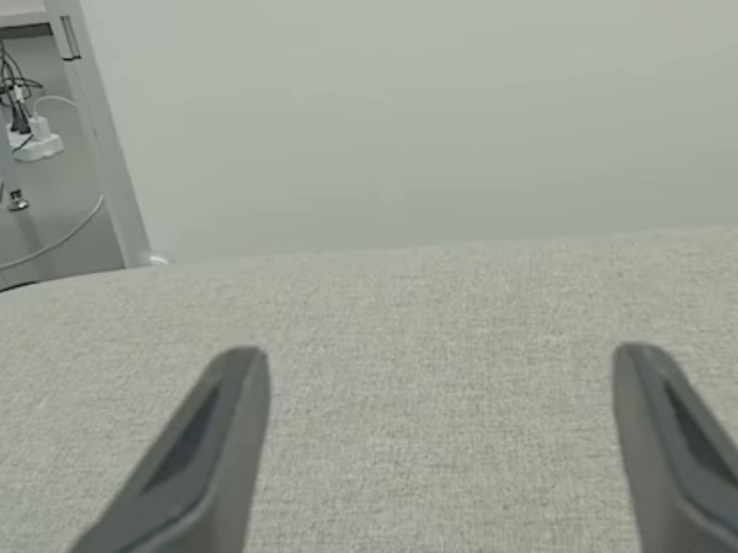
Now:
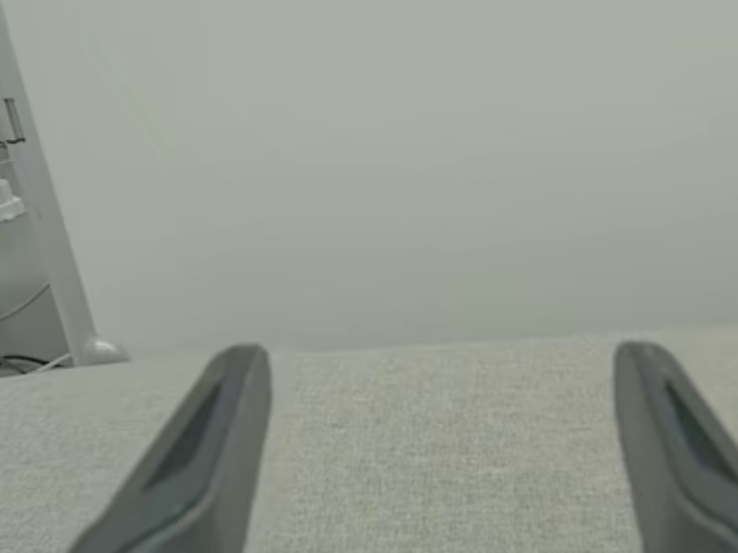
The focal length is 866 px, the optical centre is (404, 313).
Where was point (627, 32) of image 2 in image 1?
out of view
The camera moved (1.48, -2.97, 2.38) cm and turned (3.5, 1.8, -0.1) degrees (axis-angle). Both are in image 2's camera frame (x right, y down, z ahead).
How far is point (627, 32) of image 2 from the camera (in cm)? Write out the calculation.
Same point in image 1: out of view, so can't triangulate
Depth by eye ≈ 59.9 cm
